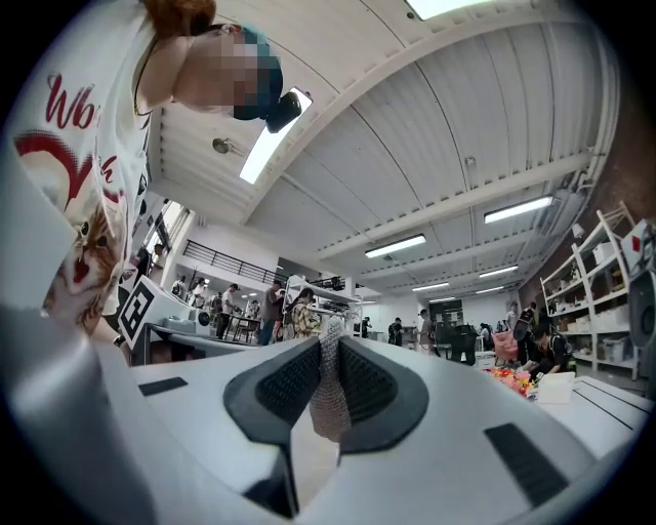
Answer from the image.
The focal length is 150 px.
Q: Now find how far the spot at pixel (256, 215) is from the spot at pixel (205, 255). In meters, please. Use a full sentence.
A: The 3D distance between the spot at pixel (205, 255) and the spot at pixel (256, 215) comes to 6.20 metres.
Q: Now find how far the spot at pixel (344, 128) is from the spot at pixel (262, 176). In meters, please. Use a full sentence.
A: The 3D distance between the spot at pixel (262, 176) and the spot at pixel (344, 128) comes to 1.34 metres.
Q: Now find how far the spot at pixel (252, 216) is from the spot at pixel (265, 153). In meters, please. Use a full sentence.
A: The 3D distance between the spot at pixel (265, 153) and the spot at pixel (252, 216) comes to 1.86 metres.
Q: What depth would a depth sensor at the camera report for the spot at pixel (252, 216)? In meters, please. Use a full sentence.
A: Looking through the camera, the spot at pixel (252, 216) is about 2.92 metres away.
Q: Let me know the depth of the spot at pixel (344, 128). In meters, please. Use a full sentence.
A: The spot at pixel (344, 128) lies at roughly 1.36 metres from the camera.
